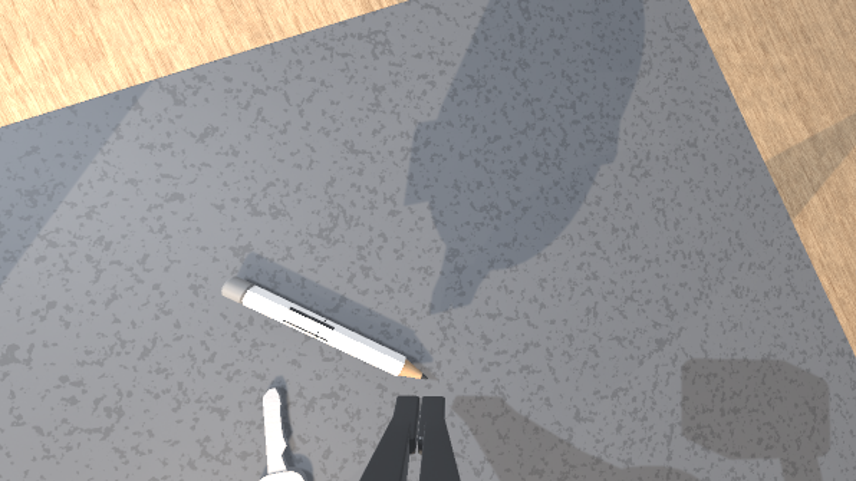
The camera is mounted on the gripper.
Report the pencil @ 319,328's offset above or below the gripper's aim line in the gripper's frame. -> Up 0.8 inches.
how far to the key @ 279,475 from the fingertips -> 2.7 inches.
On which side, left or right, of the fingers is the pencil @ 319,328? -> Left.
